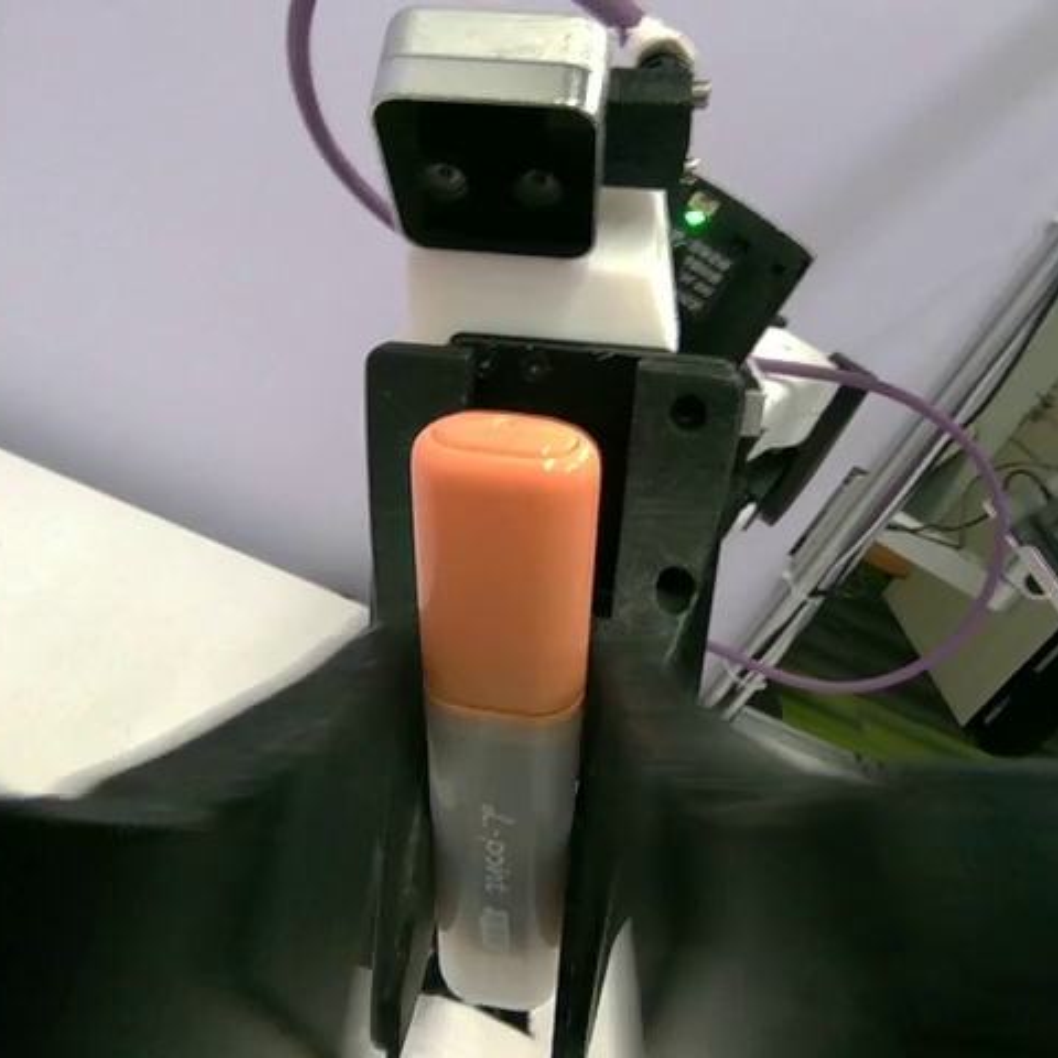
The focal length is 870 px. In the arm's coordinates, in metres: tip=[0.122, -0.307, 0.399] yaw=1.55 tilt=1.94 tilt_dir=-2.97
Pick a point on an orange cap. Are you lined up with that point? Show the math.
Orange cap: at (503, 483)
Where the gripper would land, going straight down: below the image
Error right in the image ≈ -0.016 m
Error up in the image ≈ -0.033 m (measured parallel to the ground, though from here the point appears above the landing spot)
Image right, in the arm's axes = (cos(yaw), sin(yaw)) = (cos(1.55), sin(1.55)) = (0.021, 1.000)
Image up, in the arm's axes = (-sin(yaw), cos(yaw)) = (-1.000, 0.021)
Move = error right · image right + error up · image up = -0.016 · (0.021, 1.000) + (-0.033) · (-1.000, 0.021) = (0.033, -0.017) m
New position = tip + move = (0.122, -0.307) + (0.033, -0.017) = (0.155, -0.324) m
Distance to move = √(0.033² + (-0.017)²) = 0.037 m
Lined up (within 0.02 m)? 0.037 ≥ 0.02, so no
